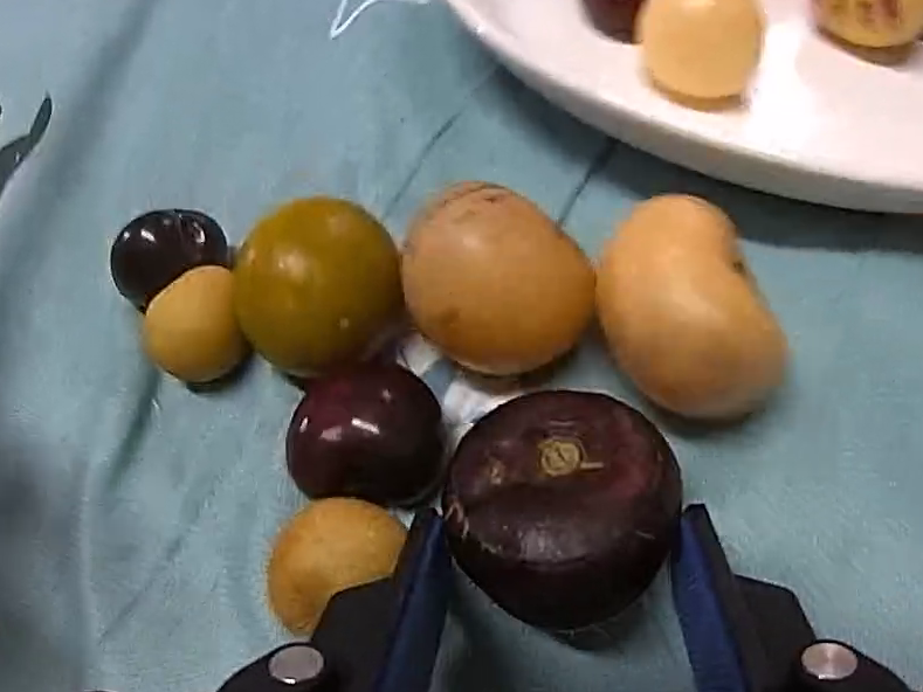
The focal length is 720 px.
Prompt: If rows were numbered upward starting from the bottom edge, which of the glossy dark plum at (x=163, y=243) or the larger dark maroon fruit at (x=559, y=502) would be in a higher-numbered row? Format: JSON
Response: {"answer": "the glossy dark plum"}

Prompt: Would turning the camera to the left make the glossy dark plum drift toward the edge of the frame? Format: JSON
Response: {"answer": "no"}

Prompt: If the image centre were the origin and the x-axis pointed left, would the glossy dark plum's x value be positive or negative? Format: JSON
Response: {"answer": "positive"}

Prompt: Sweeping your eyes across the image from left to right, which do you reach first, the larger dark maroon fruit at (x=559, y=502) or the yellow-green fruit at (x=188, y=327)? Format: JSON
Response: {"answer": "the yellow-green fruit"}

